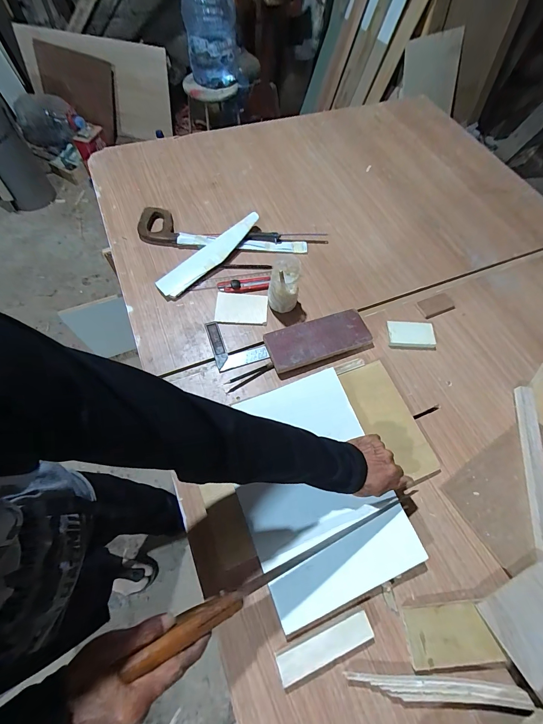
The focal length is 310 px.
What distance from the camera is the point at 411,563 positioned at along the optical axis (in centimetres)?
46.1

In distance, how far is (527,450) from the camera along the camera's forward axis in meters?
0.56

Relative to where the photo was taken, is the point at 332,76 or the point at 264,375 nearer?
the point at 264,375

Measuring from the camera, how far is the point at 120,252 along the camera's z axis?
74.5 cm

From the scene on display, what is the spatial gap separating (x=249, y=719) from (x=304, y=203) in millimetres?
988

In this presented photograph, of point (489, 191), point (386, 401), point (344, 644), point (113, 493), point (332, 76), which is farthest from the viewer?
point (332, 76)

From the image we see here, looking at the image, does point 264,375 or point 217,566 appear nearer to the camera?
point 217,566

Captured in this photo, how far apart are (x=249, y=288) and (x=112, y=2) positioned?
2.42 m

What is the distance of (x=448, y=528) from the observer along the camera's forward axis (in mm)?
510

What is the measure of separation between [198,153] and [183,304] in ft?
1.68

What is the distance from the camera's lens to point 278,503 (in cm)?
49.2

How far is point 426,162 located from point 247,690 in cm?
125.0

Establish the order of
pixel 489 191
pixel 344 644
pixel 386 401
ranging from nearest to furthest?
1. pixel 344 644
2. pixel 386 401
3. pixel 489 191

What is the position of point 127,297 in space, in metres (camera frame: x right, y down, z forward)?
(-0.311, -0.141, 0.673)

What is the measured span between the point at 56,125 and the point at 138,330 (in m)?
2.32

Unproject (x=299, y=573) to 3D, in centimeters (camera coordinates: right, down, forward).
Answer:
(4.2, 31.2, 45.9)

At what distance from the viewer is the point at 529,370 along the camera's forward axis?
0.65 m

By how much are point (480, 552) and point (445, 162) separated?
1028 millimetres

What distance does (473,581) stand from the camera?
48.1 centimetres

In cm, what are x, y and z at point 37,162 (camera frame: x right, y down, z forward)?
(-150.3, -128.3, 199.4)

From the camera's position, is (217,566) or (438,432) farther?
(438,432)

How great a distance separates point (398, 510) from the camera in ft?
1.60

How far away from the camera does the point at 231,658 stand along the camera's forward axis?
428 millimetres
